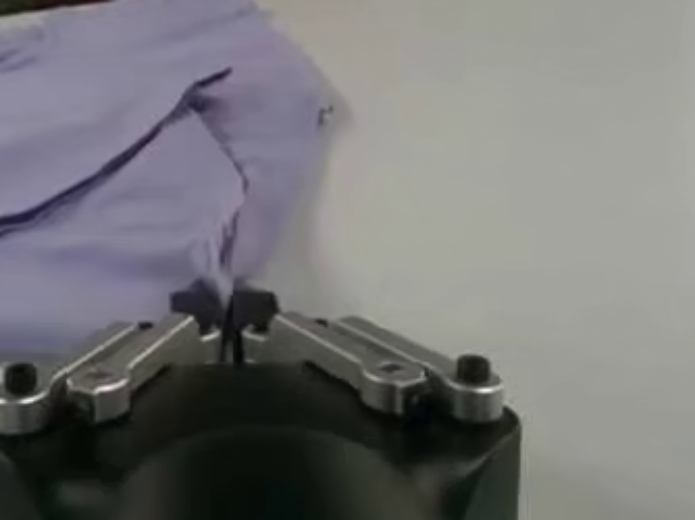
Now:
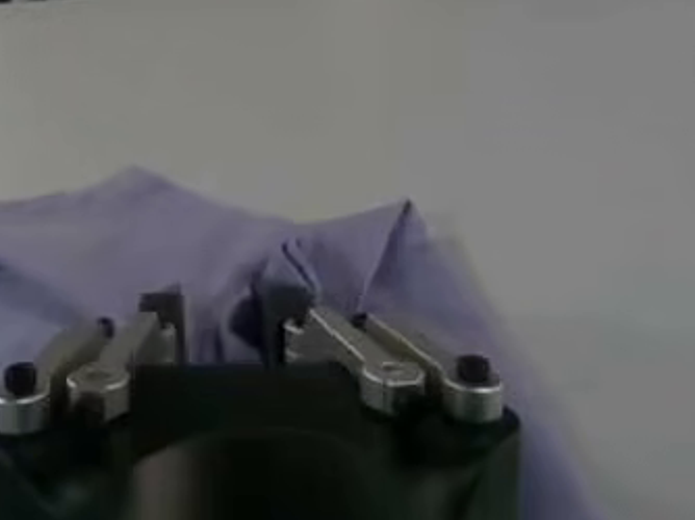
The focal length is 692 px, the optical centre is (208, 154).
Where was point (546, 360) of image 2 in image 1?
[277, 160]
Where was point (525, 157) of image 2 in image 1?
[277, 74]
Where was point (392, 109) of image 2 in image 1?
[193, 61]
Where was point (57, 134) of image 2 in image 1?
out of view
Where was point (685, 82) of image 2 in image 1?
[378, 30]
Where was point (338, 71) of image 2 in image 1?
[157, 46]
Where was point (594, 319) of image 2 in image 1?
[307, 139]
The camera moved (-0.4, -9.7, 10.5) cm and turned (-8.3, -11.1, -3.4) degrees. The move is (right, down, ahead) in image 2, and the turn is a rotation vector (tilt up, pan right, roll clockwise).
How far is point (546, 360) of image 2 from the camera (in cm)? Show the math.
Match in image 1: (277, 160)
Lens distortion: small
Without the rotation = (277, 160) rotated by (8.3, 11.1, 3.4) degrees = (421, 66)
Shift in y = 66 - 360 = -294 px
Pixels from centre = 66 - 154 = -88 px
Depth = (focal length * move down - pixels from centre * move ahead) / shift = (692 * (-9.7) - (-88) * 10.5) / (-294) = (-6712.4 - (-924)) / (-294) = -5788.4 / (-294) = 19.7 cm
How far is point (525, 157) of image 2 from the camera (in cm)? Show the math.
Match in image 1: (277, 74)
Lens distortion: small
Without the rotation = (277, 74) rotated by (8.3, 11.1, 3.4) degrees = (429, -27)
Shift in y = -27 - 157 = -184 px
Pixels from centre = -27 - 154 = -181 px
Depth = (focal length * move down - pixels from centre * move ahead) / shift = (692 * (-9.7) - (-181) * 10.5) / (-184) = (-6712.4 - (-1900.5)) / (-184) = -4811.9 / (-184) = 26.2 cm
